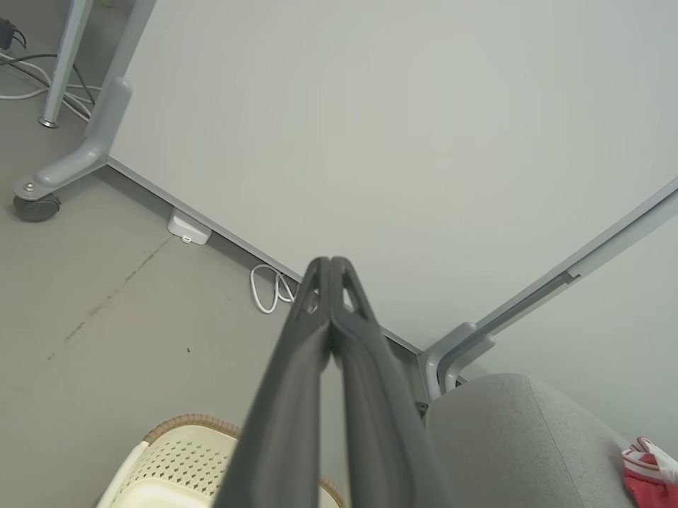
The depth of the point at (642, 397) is 39.8 inches.
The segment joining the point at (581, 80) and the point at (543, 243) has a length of 13.5 inches.
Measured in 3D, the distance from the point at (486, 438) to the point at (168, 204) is 33.4 inches.
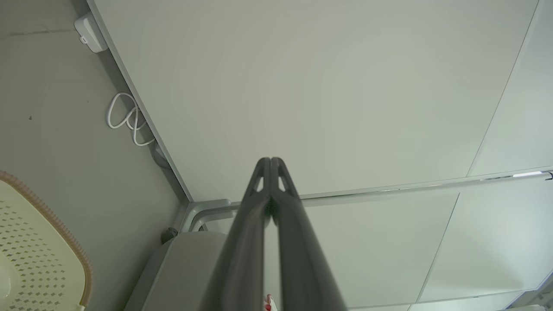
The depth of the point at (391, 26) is 22.4 inches.
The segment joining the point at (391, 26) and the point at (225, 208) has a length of 35.0 inches.
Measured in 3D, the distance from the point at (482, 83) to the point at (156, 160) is 46.1 inches.
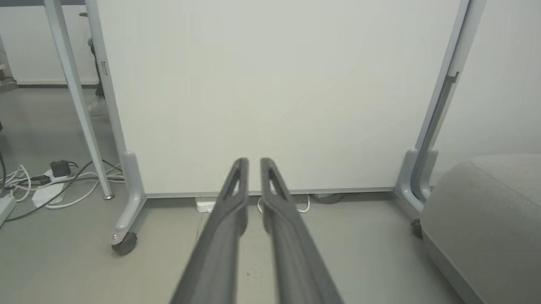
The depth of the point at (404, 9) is 24.9 inches.
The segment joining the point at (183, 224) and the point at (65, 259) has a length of 13.5 inches.
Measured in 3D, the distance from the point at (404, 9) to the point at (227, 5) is 18.8 inches.
